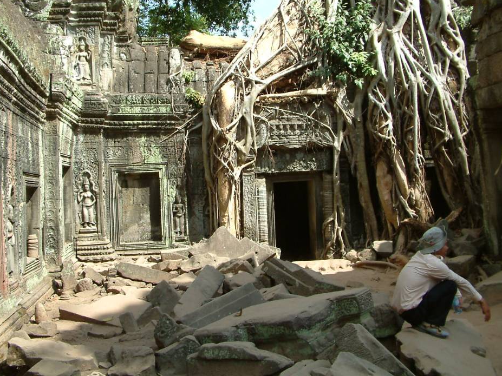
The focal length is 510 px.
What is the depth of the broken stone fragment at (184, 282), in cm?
665.6
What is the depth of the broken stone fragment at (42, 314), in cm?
535.5
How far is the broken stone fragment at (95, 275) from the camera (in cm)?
699.2
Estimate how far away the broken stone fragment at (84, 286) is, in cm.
666.0
